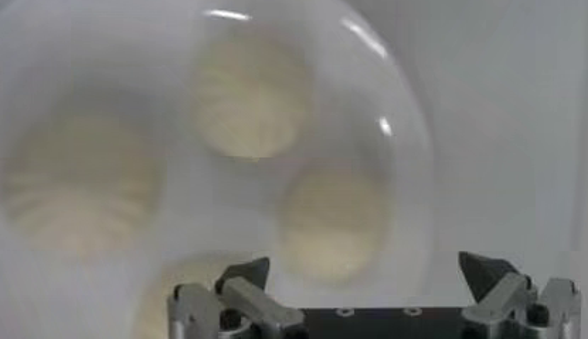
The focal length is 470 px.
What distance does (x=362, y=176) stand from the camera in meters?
0.351

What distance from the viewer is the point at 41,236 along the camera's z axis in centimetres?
28.7

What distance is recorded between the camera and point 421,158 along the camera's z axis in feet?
1.177

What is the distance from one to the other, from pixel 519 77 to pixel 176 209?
0.319 m

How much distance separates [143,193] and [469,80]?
276mm

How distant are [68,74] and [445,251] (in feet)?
0.999

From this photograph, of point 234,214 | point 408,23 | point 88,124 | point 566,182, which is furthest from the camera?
point 566,182

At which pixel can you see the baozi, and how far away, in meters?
(251,94), 0.322 meters

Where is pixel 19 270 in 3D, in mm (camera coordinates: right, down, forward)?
(-155, 57, 283)

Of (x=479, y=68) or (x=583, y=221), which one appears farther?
(x=583, y=221)

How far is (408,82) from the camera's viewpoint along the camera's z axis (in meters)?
0.347

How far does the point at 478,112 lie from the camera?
39.4cm

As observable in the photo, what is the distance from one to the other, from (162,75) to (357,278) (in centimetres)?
19.9

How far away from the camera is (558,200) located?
0.428 meters

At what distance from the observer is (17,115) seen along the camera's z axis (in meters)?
0.277

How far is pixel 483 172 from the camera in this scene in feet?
1.304

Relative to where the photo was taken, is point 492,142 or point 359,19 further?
point 492,142

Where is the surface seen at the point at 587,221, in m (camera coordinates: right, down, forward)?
(0.294, 0.053, 0.438)
